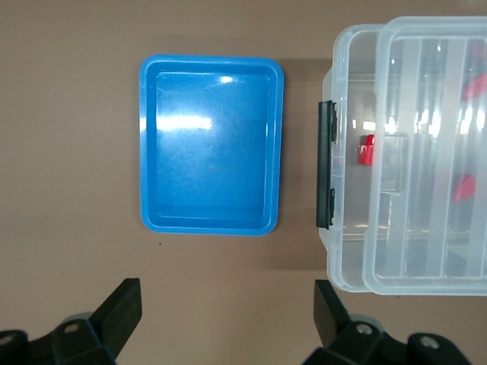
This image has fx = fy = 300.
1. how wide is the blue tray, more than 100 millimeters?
yes
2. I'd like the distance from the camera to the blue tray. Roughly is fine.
568 millimeters
